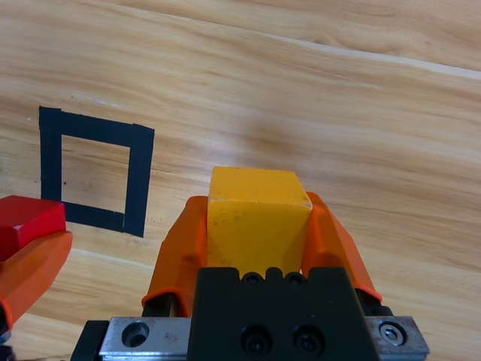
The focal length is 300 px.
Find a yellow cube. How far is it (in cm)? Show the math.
Pixel: (259, 208)
Endpoints: (207, 220), (305, 226)
Apparent size = sqrt((305 - 207)^2 + (226 - 220)^2) = 98 px
Real size: about 4.1 cm
Distance = focal length * real size / apparent size = 300 * 4.1 / 98 = 12.6 cm
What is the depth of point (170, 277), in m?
0.093
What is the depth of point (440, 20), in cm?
20.6
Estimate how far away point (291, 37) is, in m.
0.217
